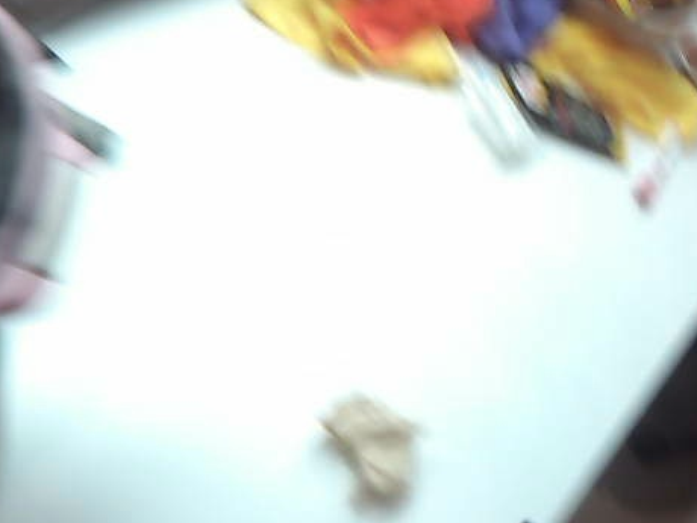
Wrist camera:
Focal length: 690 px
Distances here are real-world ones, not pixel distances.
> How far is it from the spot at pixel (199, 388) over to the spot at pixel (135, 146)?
22.8 cm.
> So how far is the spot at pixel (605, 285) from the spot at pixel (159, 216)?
40.8 cm.
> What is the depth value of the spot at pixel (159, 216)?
53.8 cm.
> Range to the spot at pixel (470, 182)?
68.0 cm.
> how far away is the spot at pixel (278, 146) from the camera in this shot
62.6 cm.
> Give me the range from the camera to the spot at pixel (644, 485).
138.1 cm.
